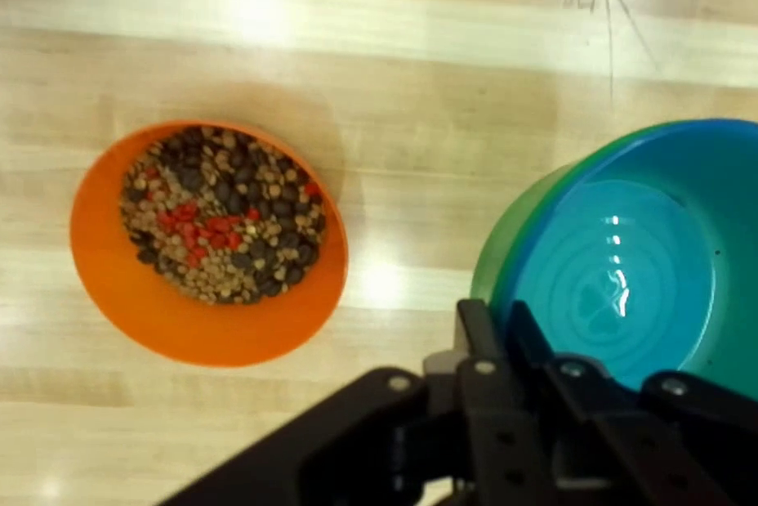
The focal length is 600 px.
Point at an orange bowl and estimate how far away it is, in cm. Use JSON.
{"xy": [225, 335], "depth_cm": 30.2}
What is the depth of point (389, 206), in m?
0.30
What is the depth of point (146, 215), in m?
0.28
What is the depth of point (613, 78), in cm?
27.8
